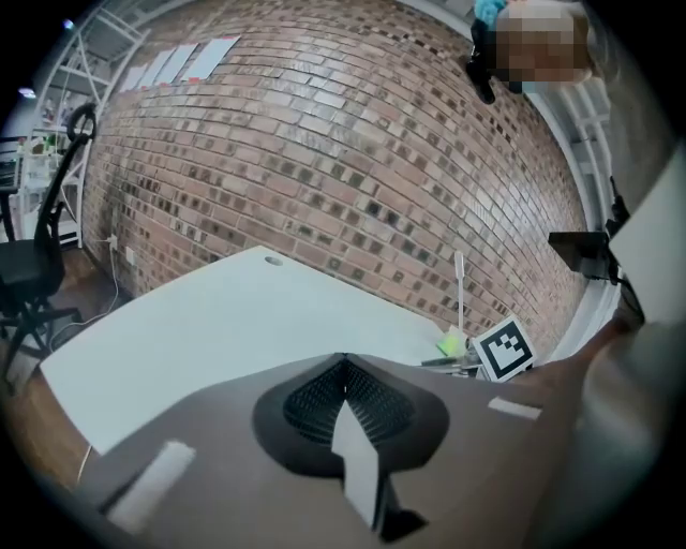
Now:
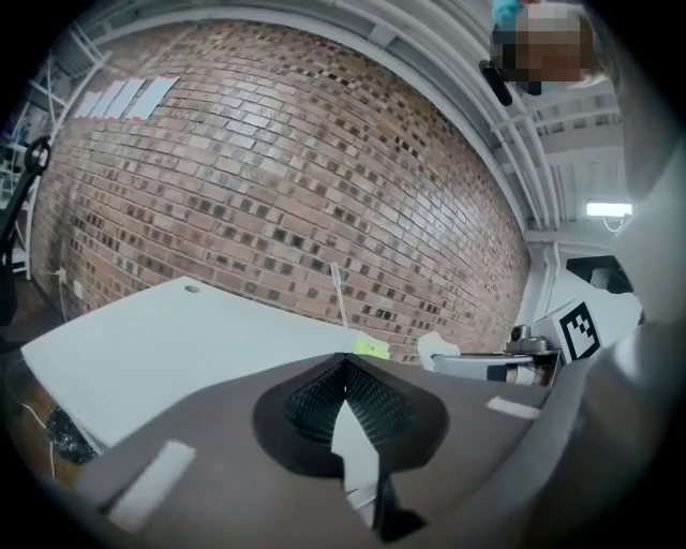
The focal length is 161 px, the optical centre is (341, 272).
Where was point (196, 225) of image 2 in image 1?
[276, 189]
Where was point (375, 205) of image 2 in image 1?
[472, 188]
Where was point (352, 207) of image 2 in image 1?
[450, 187]
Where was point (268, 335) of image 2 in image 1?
[365, 321]
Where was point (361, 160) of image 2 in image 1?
[460, 136]
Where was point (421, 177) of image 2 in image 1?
[514, 165]
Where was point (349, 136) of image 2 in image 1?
[447, 109]
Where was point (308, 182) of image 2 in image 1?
[407, 153]
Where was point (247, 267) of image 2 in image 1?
[333, 241]
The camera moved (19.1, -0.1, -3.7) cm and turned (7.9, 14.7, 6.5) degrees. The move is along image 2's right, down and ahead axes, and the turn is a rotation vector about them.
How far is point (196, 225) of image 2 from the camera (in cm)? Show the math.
Same point in image 1: (276, 189)
Lens distortion: too large to triangulate
Estimated depth ≈ 49.2 cm
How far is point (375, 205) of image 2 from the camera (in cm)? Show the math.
Same point in image 1: (472, 188)
Lens distortion: too large to triangulate
Estimated depth ≈ 71.8 cm
